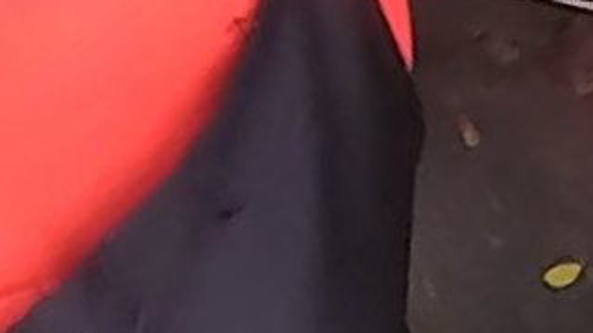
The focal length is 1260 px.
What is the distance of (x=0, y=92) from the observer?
0.659ft

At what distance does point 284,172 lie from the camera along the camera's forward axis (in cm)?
22.7

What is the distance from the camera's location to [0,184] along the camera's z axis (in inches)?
8.03

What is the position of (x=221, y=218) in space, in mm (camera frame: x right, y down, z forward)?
(-13, 9, 221)

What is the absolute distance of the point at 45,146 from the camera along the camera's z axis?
0.206 meters

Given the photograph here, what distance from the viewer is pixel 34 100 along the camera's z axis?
8.03 inches

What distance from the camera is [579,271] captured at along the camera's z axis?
5.503 ft

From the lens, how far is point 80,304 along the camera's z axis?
0.626ft

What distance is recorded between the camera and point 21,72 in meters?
0.202

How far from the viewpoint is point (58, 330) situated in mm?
189

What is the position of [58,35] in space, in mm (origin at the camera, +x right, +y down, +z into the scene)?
(-38, -21, 204)
